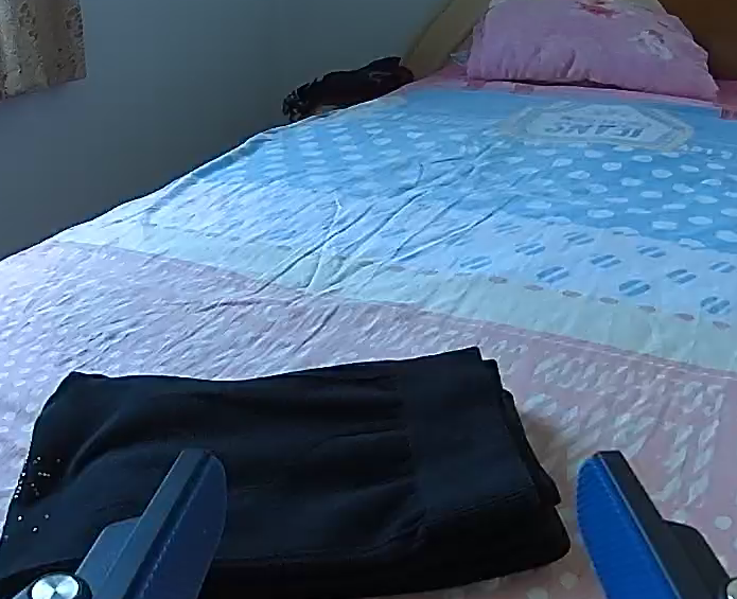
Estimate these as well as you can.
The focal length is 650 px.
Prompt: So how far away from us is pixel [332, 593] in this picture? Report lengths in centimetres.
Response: 26.7 cm.

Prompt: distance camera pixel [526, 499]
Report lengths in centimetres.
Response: 28.0 cm.

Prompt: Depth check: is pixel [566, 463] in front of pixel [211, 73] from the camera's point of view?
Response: Yes.

